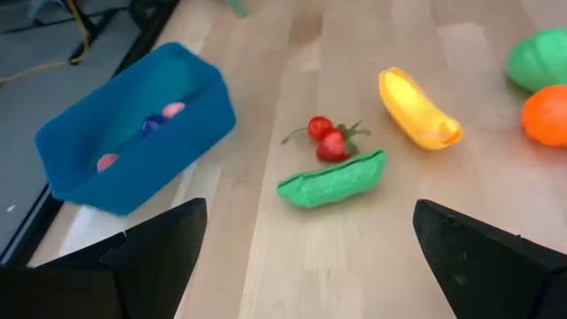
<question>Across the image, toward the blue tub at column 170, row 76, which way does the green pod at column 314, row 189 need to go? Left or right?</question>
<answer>Left</answer>
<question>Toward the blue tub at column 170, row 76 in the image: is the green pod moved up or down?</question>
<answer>Up</answer>
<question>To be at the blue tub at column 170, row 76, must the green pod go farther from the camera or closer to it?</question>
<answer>Farther</answer>
